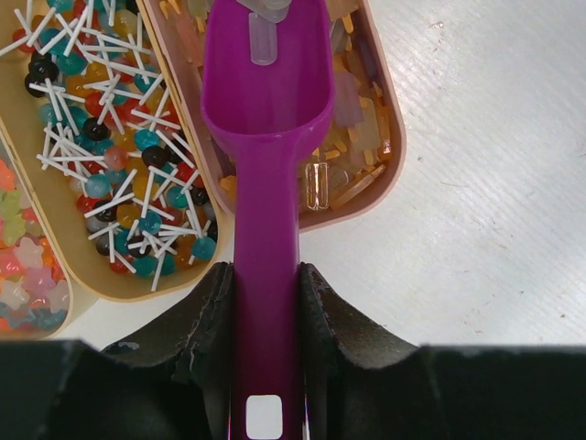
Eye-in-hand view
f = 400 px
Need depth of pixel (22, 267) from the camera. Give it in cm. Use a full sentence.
Pixel (22, 267) sits 24.4 cm from the camera.

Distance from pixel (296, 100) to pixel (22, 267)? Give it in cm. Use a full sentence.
A string stretched from pixel (22, 267) to pixel (296, 100) would measure 20.3 cm.

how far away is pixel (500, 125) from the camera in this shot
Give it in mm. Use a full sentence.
Pixel (500, 125) lies at roughly 230 mm from the camera.

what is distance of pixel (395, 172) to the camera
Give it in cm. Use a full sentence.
Pixel (395, 172) is at a depth of 20.1 cm.

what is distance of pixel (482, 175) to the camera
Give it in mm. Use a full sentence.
The distance from the camera to pixel (482, 175) is 237 mm.

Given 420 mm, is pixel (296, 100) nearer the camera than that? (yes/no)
Yes.

